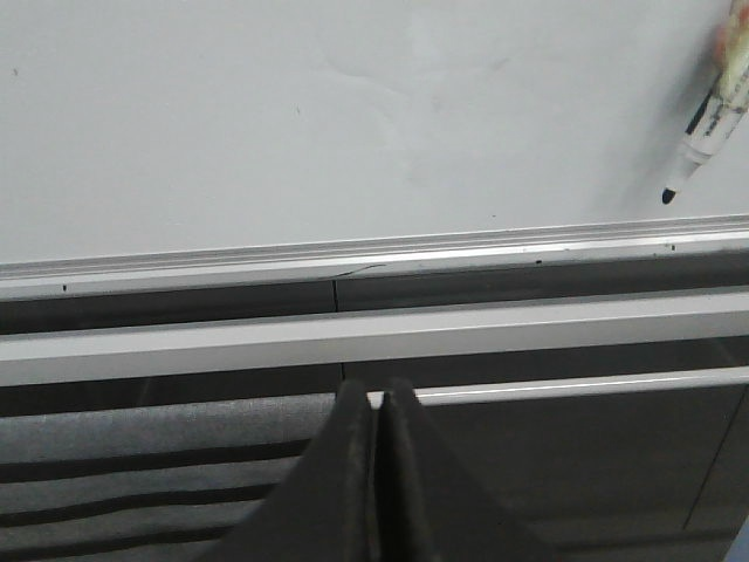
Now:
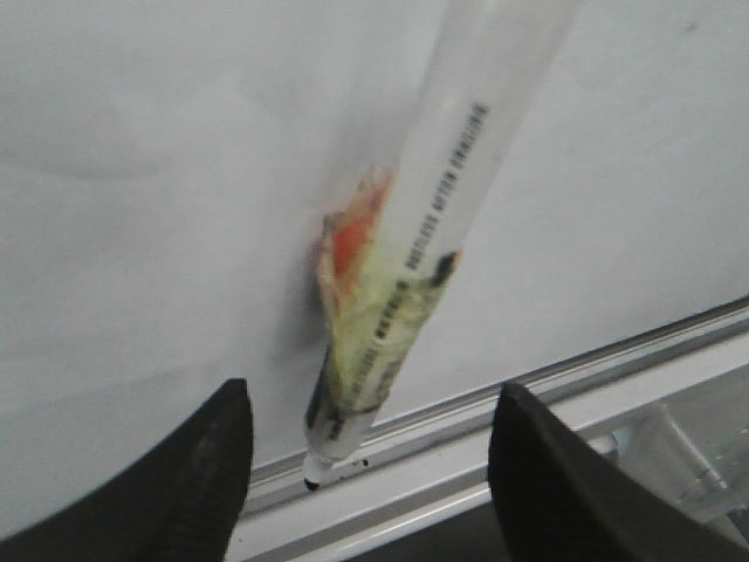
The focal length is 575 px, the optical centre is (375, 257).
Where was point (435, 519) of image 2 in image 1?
[684, 386]
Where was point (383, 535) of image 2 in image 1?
[638, 385]
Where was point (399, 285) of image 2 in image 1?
out of view
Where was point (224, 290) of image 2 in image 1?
[660, 40]
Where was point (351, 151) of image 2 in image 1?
out of view
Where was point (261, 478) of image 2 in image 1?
[604, 233]
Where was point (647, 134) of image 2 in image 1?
out of view
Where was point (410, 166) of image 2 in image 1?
out of view
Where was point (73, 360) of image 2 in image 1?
[574, 67]
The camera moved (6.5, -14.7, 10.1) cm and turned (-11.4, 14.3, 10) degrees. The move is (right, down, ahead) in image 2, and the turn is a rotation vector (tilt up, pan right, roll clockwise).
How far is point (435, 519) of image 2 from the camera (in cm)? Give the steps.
In image 1: (684, 386)
Lens distortion: small
Corrected for the turn = (684, 386) rotated by (11.4, -14.3, -10) degrees = (521, 225)
Shift in y = 225 − 519 = -294 px
Pixels from centre = 225 − 257 = -32 px
Depth = (focal length × move down − pixels from centre × move ahead) ÷ shift = (575 × (-14.7) − (-32) × 10.1) ÷ (-294) = (-8452.5 − (-323.2)) ÷ (-294) = -8129.3 ÷ (-294) = 27.7 cm
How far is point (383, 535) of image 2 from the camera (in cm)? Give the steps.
In image 1: (638, 385)
Lens distortion: small
Corrected for the turn = (638, 385) rotated by (11.4, -14.3, -10) degrees = (483, 232)
Shift in y = 232 − 535 = -303 px
Pixels from centre = 232 − 257 = -25 px
Depth = (focal length × move down − pixels from centre × move ahead) ÷ shift = (575 × (-14.7) − (-25) × 10.1) ÷ (-303) = (-8452.5 − (-252.5)) ÷ (-303) = -8200 ÷ (-303) = 27.1 cm
